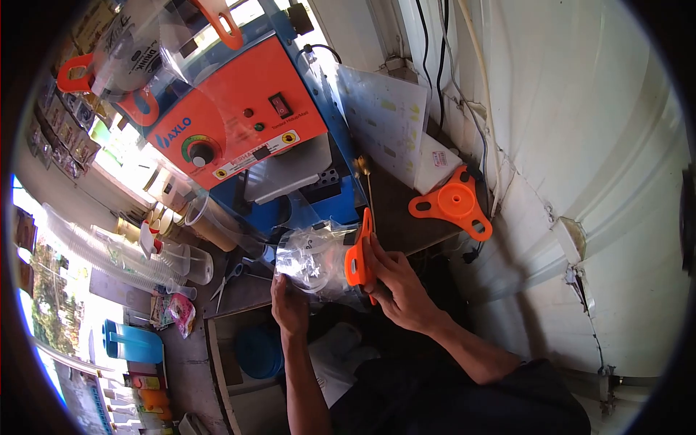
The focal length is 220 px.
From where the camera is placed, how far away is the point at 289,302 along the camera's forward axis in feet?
1.081

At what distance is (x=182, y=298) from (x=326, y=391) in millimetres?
465

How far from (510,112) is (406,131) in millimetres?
173

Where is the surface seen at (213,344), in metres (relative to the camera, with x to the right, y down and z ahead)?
(-0.374, 0.329, 0.431)

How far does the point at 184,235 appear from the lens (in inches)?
20.46

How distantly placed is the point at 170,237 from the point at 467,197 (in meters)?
0.753

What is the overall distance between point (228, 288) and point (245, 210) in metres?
0.248

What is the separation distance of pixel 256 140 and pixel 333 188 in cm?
25.7

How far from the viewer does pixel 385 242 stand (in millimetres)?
418

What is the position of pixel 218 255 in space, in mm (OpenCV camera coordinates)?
(-371, 95, 518)

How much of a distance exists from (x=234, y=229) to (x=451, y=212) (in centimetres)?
47.9

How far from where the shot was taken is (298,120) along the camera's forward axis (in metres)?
0.218

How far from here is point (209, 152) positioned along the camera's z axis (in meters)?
0.213

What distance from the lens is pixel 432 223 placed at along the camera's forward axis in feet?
1.278

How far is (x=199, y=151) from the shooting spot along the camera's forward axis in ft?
0.684

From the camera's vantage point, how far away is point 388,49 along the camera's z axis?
0.443 metres

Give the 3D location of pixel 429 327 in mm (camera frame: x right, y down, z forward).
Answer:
(108, 156, 286)

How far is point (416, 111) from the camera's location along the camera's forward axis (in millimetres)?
298
